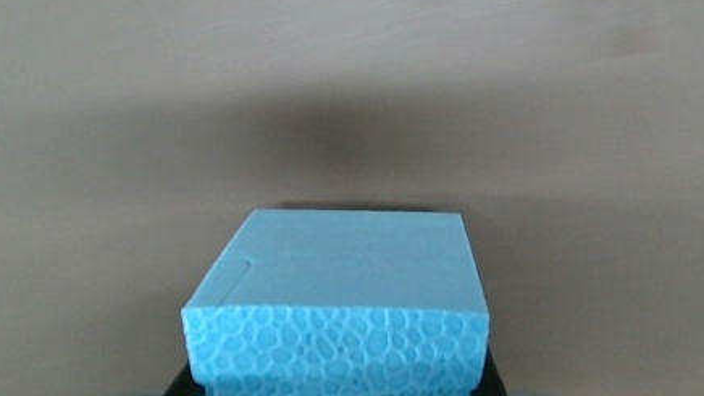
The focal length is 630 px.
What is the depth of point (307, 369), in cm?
13.0
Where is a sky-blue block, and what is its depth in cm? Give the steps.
Location: (336, 325)
Endpoints: (189, 353), (483, 355)
Span in pixels = sqrt((483 - 189)^2 + (355 - 353)^2) = 294 px
Physical span ≈ 6.1 cm
Distance = focal length * physical span / span in pixels = 630 * 6.1 / 294 = 13.1 cm
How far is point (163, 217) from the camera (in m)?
0.197
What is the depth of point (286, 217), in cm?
18.2
